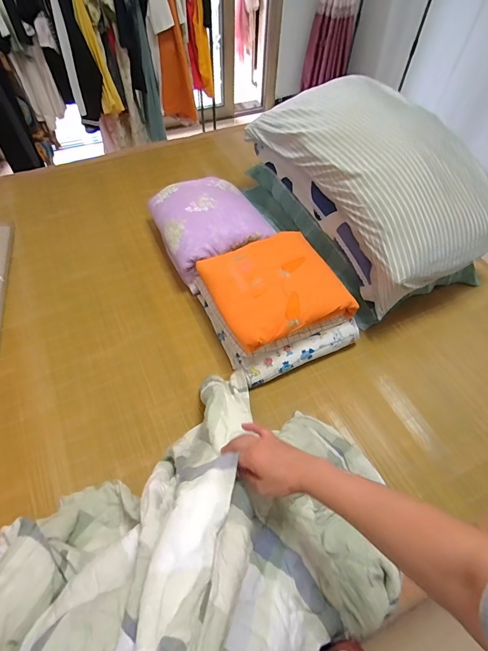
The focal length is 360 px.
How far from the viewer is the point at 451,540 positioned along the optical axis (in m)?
0.34

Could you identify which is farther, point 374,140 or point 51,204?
point 51,204

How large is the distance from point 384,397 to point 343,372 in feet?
0.39

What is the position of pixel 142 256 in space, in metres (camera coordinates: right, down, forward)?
(-0.331, -0.226, 1.163)

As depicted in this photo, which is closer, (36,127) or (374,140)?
(374,140)

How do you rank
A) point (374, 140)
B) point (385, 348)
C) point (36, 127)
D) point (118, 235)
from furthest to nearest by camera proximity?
point (36, 127) → point (118, 235) → point (385, 348) → point (374, 140)

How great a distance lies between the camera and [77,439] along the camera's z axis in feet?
2.65

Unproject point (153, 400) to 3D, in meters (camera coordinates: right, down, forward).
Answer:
(-0.225, 0.185, 0.881)

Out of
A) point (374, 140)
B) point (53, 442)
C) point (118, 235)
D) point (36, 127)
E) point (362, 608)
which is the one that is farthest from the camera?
point (36, 127)

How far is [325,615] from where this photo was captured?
21.21 inches

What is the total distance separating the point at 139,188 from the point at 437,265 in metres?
1.09

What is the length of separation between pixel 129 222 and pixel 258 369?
750 mm

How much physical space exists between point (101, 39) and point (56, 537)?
181.1 centimetres

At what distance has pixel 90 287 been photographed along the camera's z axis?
108.2 cm

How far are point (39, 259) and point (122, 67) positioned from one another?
1101 millimetres

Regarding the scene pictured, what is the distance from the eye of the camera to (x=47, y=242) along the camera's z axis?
3.857ft

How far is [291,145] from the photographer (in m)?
1.00

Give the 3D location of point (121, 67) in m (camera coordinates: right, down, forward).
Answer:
(-0.562, -1.179, 1.633)

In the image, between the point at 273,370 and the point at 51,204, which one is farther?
the point at 51,204

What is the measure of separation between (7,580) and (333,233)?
103.3 centimetres

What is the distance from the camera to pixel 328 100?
1015mm

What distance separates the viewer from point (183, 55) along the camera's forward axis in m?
1.68

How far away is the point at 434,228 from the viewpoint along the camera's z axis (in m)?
0.88
